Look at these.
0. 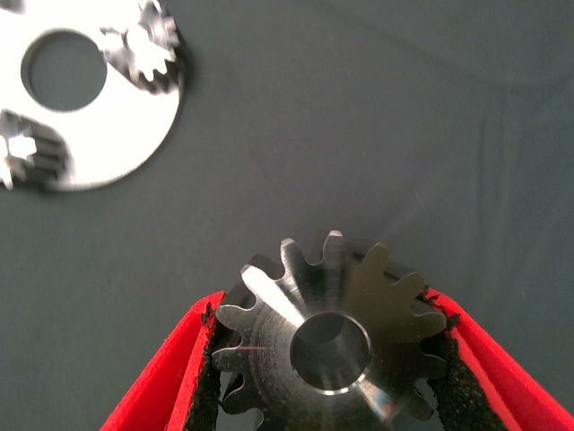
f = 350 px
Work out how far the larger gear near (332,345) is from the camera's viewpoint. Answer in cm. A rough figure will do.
8 centimetres
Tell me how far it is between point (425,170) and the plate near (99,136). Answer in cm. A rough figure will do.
21 centimetres
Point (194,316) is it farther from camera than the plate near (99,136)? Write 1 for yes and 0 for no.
0
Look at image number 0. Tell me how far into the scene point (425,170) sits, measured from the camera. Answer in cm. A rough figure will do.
23 centimetres
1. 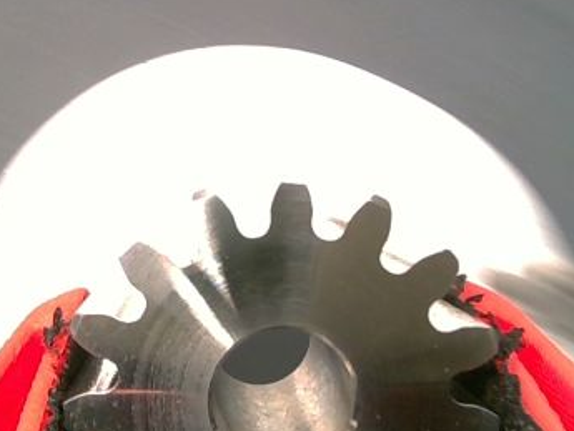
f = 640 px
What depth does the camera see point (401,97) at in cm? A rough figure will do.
16 centimetres
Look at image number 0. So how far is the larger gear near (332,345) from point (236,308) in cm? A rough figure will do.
2 centimetres
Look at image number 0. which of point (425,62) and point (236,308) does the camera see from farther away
Point (425,62)
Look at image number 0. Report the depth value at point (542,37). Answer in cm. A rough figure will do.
24 centimetres
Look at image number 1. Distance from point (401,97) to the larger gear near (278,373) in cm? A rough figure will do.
10 centimetres
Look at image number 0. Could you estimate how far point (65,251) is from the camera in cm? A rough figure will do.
21 centimetres
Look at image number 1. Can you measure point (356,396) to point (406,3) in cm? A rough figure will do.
12 centimetres
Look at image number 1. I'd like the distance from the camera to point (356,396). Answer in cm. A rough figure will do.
8 centimetres
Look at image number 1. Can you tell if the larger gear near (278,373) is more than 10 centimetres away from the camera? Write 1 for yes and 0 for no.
0
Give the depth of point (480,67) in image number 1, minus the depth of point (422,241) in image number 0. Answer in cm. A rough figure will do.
-7 centimetres
